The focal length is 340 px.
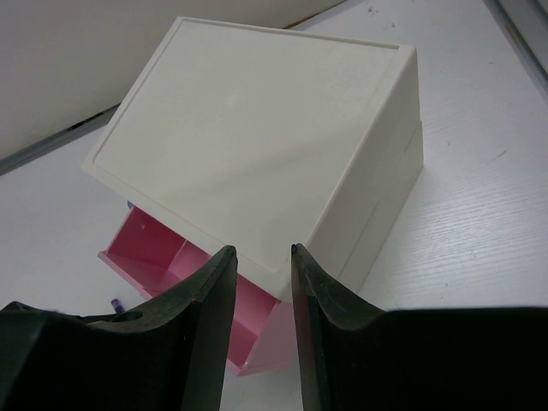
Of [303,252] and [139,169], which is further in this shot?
[139,169]

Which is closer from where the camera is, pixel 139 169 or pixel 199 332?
pixel 199 332

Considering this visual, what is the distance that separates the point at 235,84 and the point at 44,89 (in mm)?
478

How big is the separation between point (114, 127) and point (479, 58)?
376 millimetres

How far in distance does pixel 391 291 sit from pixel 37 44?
576 mm

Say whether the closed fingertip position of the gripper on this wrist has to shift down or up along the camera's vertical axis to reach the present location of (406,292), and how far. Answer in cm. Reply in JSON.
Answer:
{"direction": "down", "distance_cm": 5.7}

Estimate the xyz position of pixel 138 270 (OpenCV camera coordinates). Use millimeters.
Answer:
(-111, 50, 272)

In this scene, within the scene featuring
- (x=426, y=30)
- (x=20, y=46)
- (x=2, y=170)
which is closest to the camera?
(x=426, y=30)

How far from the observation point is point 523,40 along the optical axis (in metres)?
0.35

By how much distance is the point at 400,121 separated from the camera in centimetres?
22.7

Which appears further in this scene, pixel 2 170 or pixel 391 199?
pixel 2 170

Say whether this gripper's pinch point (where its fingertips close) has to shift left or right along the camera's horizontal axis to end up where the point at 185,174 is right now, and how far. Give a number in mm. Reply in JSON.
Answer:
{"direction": "left", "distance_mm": 60}

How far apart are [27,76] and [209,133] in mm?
471

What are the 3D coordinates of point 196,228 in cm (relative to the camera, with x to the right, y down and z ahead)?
(-5.2, 1.3, 22.1)

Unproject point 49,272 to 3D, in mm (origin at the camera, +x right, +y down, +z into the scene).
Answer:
(-347, 99, 514)

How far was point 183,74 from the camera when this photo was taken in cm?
28.0

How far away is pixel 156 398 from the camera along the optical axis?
2.31 inches

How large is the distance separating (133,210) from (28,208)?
1.528ft

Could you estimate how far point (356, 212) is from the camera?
22.5 cm

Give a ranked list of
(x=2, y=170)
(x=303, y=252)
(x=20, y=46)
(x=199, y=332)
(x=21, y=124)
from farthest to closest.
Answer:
(x=2, y=170) → (x=21, y=124) → (x=20, y=46) → (x=303, y=252) → (x=199, y=332)

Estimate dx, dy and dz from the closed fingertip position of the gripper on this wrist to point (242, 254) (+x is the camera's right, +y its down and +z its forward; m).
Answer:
(-0.014, 0.008, 0.050)

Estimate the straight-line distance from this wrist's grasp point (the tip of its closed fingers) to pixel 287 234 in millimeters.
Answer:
44

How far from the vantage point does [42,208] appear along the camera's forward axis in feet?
1.91

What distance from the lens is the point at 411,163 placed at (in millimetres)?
293

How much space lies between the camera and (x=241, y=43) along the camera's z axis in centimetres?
26.7

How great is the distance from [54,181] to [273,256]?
56.6cm

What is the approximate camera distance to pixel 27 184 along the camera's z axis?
0.63 m
